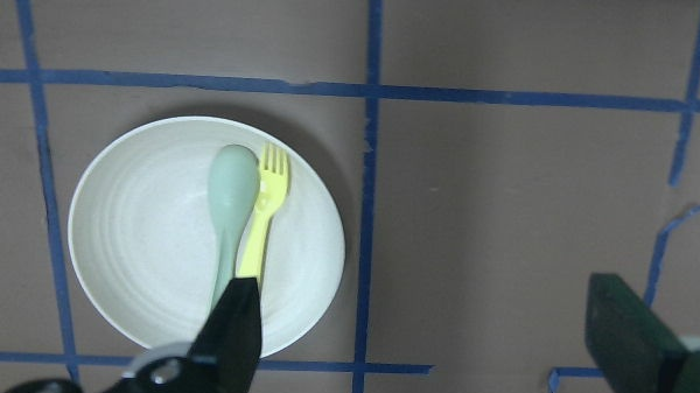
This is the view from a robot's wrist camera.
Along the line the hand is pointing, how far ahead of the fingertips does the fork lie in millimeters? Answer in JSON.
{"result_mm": 240}
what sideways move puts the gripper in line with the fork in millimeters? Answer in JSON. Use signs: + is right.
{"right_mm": -97}
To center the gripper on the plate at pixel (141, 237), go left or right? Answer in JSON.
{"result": "left"}
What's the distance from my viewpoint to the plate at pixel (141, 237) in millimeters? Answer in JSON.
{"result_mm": 423}
